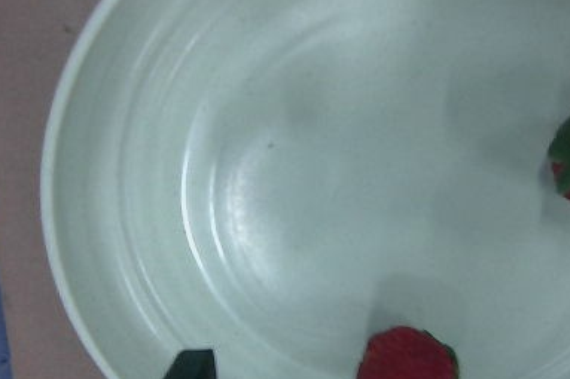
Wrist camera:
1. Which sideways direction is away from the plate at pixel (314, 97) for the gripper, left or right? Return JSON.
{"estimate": "right"}
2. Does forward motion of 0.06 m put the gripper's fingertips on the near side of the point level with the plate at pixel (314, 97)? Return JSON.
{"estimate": false}
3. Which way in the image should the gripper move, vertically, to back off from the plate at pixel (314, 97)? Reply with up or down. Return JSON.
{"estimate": "down"}
